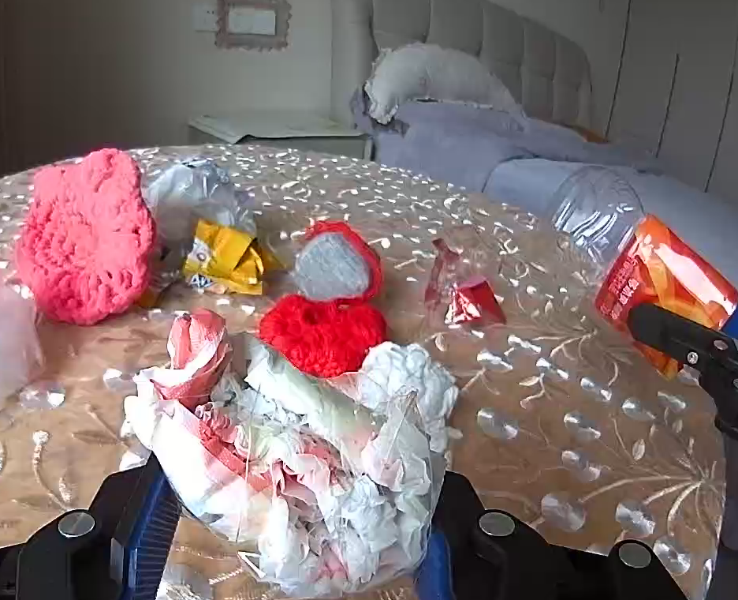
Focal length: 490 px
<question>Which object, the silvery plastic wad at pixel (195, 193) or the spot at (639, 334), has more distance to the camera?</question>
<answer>The silvery plastic wad at pixel (195, 193)</answer>
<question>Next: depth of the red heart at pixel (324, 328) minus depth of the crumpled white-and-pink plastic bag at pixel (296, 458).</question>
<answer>18.5 centimetres</answer>
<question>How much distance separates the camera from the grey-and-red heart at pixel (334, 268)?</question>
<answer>30.0 centimetres</answer>
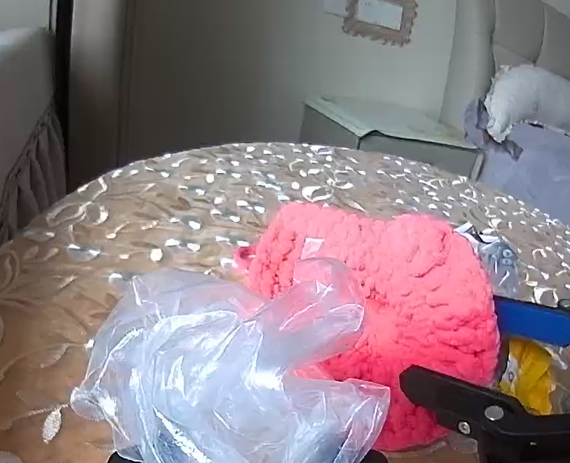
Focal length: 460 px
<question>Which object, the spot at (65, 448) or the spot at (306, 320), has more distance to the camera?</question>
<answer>The spot at (65, 448)</answer>
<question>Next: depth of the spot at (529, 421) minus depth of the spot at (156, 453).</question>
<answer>4.7 centimetres</answer>
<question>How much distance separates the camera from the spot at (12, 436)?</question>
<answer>16.2 centimetres</answer>
